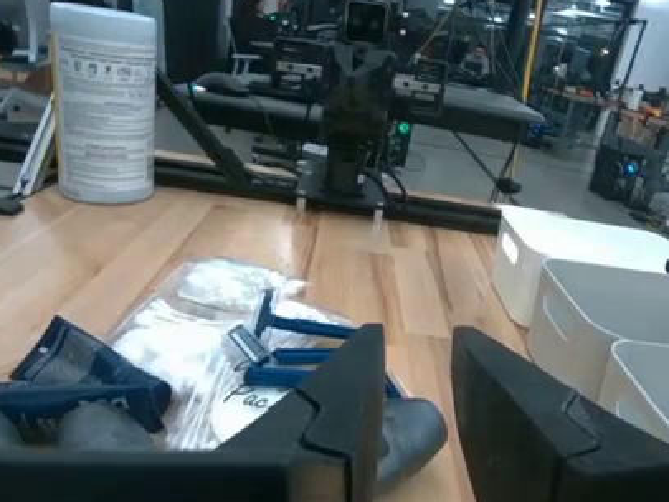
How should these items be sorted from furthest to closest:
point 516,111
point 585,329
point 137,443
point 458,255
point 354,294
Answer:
point 516,111
point 458,255
point 354,294
point 585,329
point 137,443

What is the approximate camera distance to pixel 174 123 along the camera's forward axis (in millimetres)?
744

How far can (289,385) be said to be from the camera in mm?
322

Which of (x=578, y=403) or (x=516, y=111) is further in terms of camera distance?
(x=516, y=111)

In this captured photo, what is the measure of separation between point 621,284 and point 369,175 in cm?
37.7

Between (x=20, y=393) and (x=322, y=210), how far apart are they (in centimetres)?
47.0

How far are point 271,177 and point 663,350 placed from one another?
0.537 metres

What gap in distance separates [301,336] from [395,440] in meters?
0.124

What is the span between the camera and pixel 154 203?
0.643m

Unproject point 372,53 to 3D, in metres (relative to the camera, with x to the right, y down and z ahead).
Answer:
(0.039, -0.198, 0.530)

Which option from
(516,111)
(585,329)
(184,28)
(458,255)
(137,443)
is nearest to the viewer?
(137,443)

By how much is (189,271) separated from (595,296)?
34.5 centimetres

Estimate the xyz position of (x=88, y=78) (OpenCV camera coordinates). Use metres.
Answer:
(-0.251, -0.177, 0.564)

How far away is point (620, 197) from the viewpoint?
3.868 meters

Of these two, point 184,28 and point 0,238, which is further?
point 184,28

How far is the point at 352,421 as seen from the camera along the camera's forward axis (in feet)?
0.223

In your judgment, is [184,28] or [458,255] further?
[184,28]

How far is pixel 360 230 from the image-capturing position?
2.163ft

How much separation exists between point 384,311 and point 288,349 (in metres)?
0.140

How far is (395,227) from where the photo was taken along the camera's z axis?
2.265 feet

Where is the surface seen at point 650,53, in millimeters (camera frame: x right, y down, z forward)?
(2767, -1732, 4414)

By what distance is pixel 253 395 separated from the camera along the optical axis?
1.006 feet

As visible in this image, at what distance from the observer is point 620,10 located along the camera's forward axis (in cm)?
445.6
